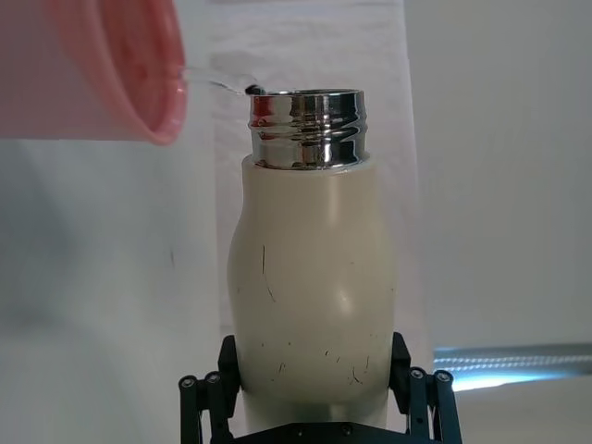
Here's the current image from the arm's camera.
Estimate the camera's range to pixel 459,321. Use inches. 26.2 inches
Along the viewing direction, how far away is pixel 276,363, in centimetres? 13.1 centimetres
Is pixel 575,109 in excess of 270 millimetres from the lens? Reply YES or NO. YES
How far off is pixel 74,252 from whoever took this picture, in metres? 0.197 metres
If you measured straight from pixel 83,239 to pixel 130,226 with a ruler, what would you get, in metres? 0.058 metres
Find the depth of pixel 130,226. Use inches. 10.3 inches
